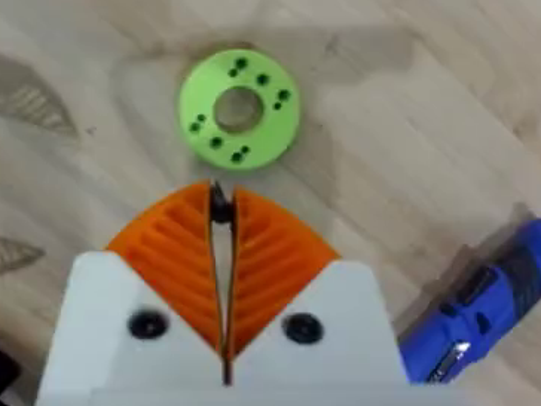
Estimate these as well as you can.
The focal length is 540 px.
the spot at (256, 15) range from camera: 392 mm.
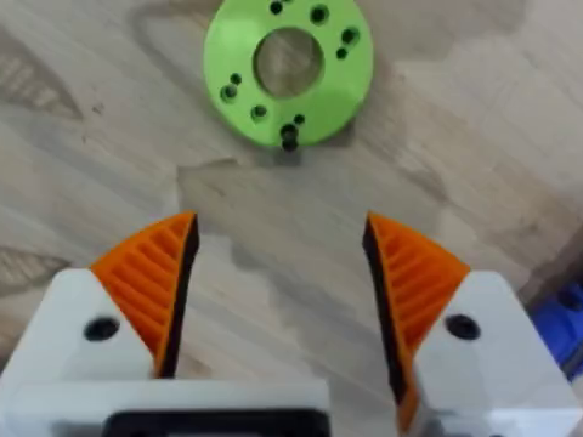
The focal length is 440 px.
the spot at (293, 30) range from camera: 237 mm.
